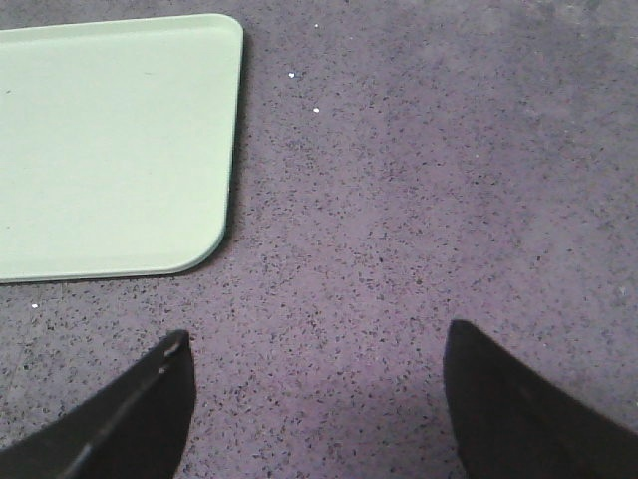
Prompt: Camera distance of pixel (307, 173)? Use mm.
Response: 353 mm

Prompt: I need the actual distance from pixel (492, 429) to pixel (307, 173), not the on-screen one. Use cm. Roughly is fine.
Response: 28 cm

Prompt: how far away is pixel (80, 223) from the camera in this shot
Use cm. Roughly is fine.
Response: 34 cm

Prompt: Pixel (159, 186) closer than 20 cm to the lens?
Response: no

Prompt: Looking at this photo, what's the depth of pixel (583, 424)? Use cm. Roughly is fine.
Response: 7 cm

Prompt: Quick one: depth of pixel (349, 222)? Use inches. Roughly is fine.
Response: 13 in

